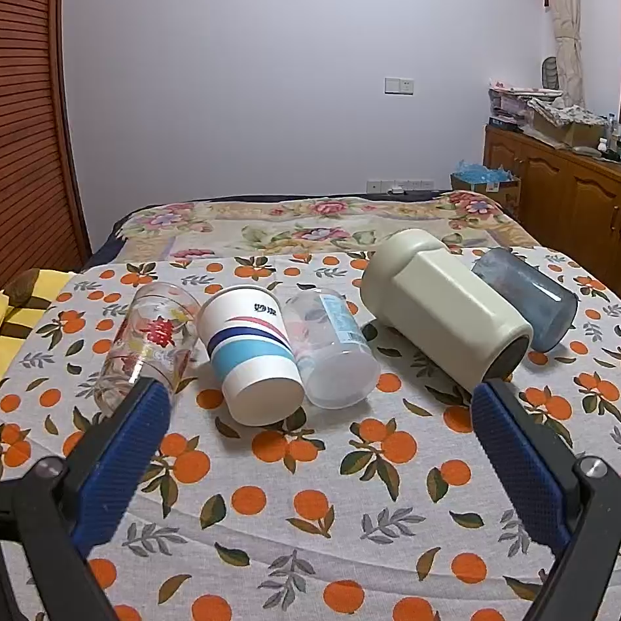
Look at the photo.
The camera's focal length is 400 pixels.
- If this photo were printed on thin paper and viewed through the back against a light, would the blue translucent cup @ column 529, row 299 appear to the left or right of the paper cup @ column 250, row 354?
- left
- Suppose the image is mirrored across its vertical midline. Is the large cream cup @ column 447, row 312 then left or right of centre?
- left
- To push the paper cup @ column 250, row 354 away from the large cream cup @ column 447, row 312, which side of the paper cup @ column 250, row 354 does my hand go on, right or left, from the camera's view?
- right
